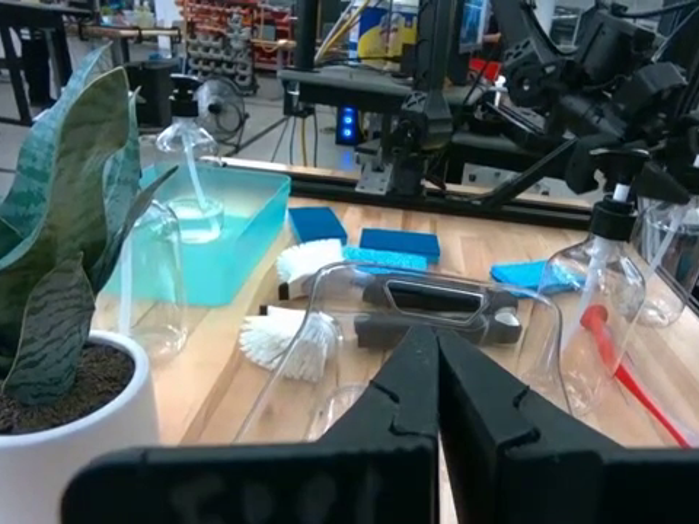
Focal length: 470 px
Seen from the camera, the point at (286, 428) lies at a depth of 36.7 centimeters.
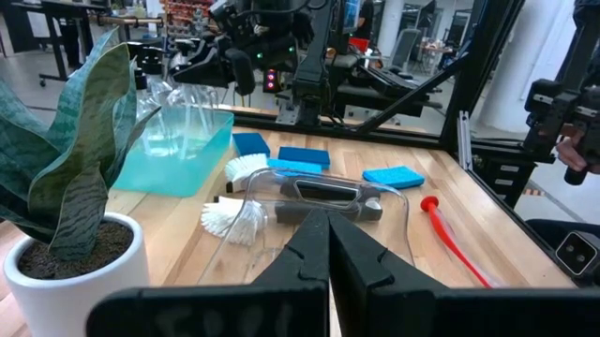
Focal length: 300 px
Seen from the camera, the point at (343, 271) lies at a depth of 7.8 centimeters.
